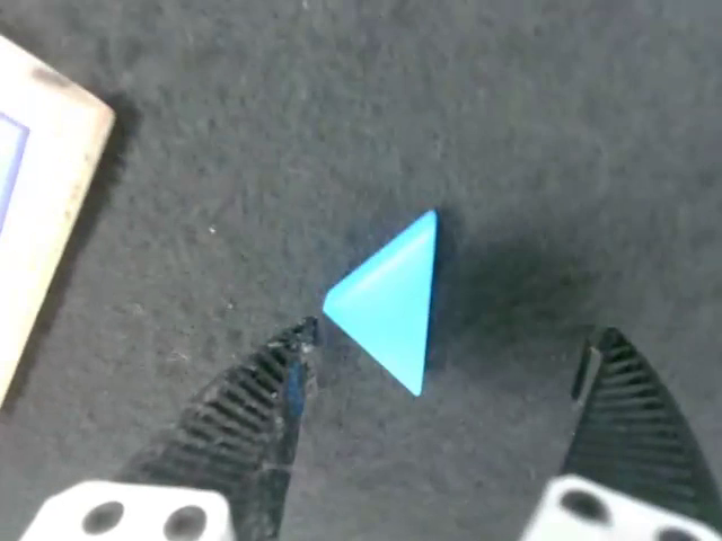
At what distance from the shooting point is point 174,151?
0.112 metres

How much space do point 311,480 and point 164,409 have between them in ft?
0.172

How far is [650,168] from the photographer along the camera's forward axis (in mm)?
106

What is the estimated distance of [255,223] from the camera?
0.119 m

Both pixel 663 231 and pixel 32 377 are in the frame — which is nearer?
pixel 663 231

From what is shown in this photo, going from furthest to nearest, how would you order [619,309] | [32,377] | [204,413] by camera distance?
[32,377], [619,309], [204,413]

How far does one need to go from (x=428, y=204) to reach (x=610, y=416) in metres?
0.055

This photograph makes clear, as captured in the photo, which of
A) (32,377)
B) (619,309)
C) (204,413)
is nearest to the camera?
(204,413)

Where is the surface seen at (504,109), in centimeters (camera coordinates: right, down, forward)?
(3.0, -3.0, 10.2)

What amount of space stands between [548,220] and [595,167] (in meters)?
0.014

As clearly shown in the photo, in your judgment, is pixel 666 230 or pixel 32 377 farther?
pixel 32 377

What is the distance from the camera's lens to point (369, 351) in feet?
0.405

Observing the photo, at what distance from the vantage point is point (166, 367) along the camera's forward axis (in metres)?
0.145

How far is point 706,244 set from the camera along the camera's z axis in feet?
0.373

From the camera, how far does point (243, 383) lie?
0.334 feet

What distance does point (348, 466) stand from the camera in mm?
161

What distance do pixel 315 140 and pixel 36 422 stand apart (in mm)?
129

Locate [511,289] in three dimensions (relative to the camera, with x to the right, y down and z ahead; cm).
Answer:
(3.8, 0.6, 12.3)

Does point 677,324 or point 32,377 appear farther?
point 32,377

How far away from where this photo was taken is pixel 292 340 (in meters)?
0.115

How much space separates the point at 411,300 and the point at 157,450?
0.060 metres

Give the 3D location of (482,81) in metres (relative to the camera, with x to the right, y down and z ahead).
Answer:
(0.025, -0.035, 0.100)

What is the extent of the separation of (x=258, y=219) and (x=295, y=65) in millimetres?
35
